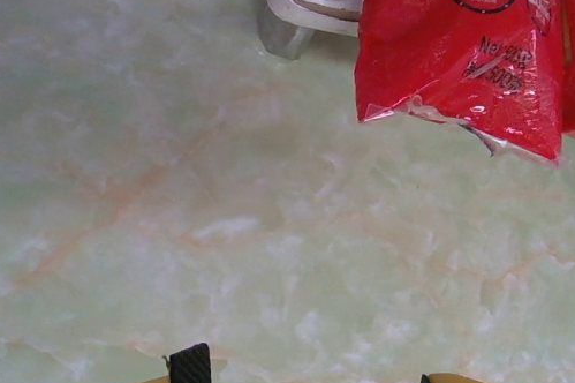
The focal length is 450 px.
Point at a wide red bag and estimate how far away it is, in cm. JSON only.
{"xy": [460, 23], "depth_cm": 14.0}
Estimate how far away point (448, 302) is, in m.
0.250
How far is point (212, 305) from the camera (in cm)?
20.8
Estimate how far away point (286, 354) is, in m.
0.217
